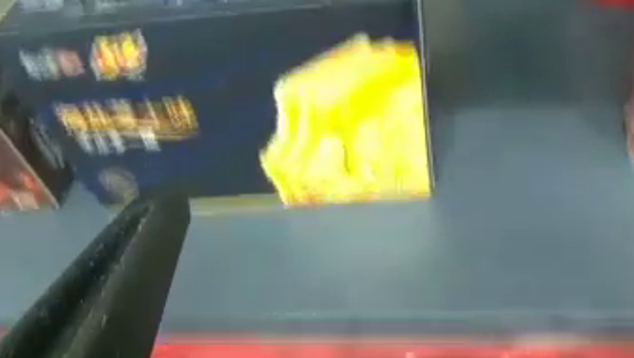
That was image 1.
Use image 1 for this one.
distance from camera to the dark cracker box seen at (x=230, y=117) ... 26 cm.
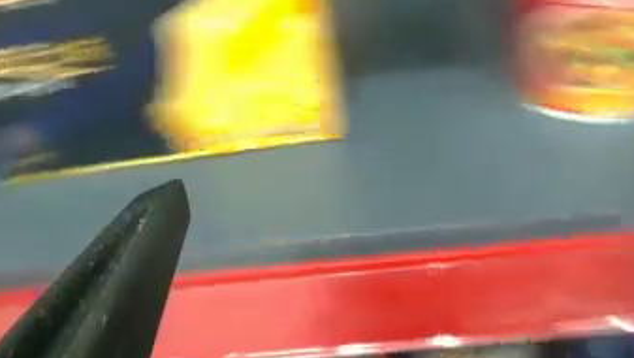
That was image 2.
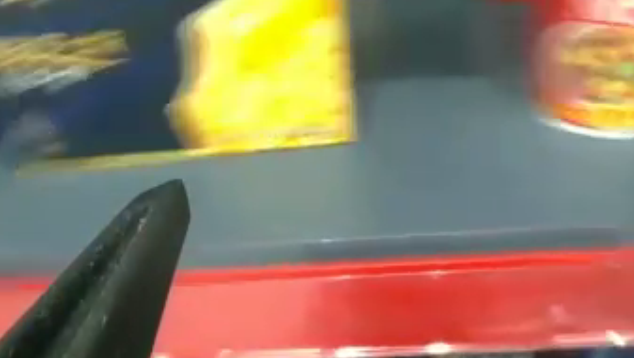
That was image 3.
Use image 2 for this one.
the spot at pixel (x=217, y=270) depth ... 25 cm.
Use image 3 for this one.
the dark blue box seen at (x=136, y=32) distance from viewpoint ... 27 cm.
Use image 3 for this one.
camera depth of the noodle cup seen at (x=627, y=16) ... 24 cm.
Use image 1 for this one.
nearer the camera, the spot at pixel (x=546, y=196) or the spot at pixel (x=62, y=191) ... The spot at pixel (x=546, y=196).
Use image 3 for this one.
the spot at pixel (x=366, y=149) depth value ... 29 cm.
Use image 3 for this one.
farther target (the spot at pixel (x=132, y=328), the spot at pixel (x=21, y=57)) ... The spot at pixel (x=21, y=57).
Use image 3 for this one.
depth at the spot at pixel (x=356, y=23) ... 40 cm.
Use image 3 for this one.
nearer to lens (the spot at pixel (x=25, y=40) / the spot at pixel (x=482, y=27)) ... The spot at pixel (x=25, y=40).
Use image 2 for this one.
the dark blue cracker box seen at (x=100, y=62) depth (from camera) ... 27 cm.
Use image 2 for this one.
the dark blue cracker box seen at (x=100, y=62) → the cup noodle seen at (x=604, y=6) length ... 21 cm.
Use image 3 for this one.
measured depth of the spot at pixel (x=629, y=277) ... 22 cm.
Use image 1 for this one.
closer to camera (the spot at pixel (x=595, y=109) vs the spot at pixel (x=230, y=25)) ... The spot at pixel (x=230, y=25).
